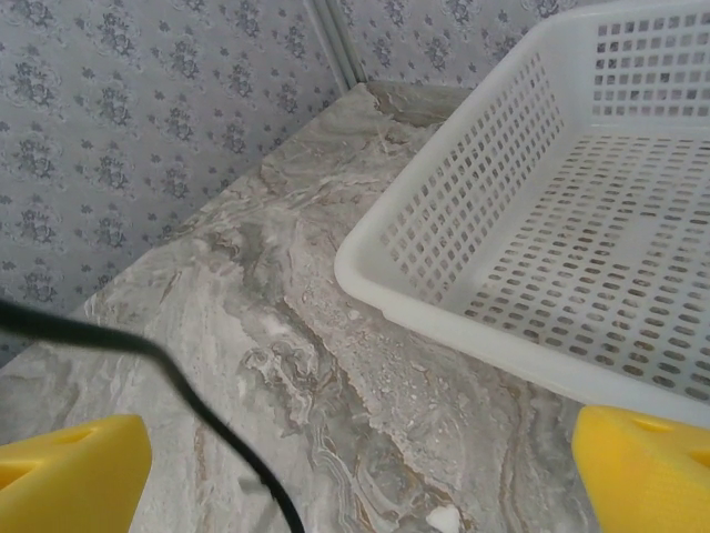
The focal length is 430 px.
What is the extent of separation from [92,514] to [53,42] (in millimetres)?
606

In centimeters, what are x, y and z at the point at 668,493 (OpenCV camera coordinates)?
(4.9, 3.6, 6.8)

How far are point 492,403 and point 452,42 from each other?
48.5cm

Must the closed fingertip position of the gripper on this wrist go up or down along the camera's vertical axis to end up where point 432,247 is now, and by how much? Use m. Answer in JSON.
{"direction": "up", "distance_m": 0.050}

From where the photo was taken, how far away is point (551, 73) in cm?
39.4

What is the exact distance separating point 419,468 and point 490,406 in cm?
6.1

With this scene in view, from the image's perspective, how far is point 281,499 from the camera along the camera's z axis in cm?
29.5

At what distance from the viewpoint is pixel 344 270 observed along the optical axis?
26.7 centimetres

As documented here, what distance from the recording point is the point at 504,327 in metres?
0.31

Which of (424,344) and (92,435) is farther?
(424,344)

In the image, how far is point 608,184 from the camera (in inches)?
14.34

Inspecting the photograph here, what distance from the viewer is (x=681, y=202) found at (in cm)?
32.4

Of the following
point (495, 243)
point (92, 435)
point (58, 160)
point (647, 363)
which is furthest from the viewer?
point (58, 160)

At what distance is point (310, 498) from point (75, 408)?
294 millimetres

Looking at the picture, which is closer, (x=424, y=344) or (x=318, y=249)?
(x=424, y=344)

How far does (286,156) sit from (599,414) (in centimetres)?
60.8

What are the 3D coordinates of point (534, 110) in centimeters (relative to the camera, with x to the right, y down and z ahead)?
(15.9, -14.0, 38.6)

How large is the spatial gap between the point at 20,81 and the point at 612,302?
25.23 inches

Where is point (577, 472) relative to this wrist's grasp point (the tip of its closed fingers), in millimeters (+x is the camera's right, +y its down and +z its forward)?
(123, 80, 148)

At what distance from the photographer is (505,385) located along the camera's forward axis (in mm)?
290

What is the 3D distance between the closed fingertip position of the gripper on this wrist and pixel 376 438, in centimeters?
22.2

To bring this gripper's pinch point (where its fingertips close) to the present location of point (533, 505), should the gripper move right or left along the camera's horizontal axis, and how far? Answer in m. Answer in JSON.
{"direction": "right", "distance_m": 0.097}

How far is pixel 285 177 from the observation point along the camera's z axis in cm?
59.8

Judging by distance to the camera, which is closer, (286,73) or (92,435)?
(92,435)

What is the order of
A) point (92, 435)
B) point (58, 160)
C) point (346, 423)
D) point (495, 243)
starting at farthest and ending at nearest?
point (58, 160) > point (495, 243) > point (346, 423) > point (92, 435)

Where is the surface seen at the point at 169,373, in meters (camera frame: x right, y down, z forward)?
(-0.182, 0.104, 0.419)

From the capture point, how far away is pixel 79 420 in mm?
421
